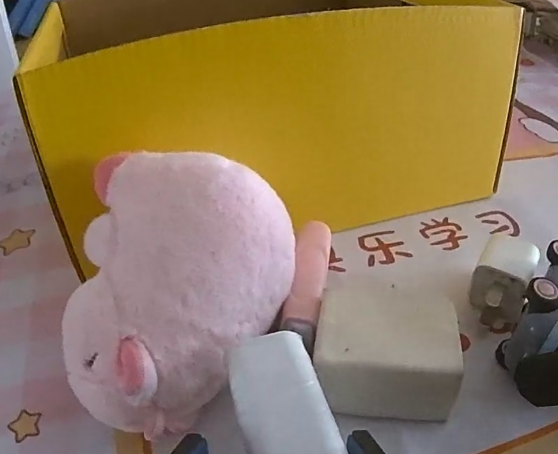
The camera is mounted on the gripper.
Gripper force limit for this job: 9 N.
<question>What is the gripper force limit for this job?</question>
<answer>The gripper force limit is 9 N.</answer>
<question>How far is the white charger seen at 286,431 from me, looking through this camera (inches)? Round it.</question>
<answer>Approximately 5 in</answer>
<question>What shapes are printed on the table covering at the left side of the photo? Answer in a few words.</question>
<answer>Small gold stars</answer>
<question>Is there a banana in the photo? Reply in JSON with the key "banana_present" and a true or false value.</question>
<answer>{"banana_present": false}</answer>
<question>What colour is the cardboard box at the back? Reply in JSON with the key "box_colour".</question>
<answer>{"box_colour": "yellow"}</answer>
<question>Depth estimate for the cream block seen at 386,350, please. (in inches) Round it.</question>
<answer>Approximately 7 in</answer>
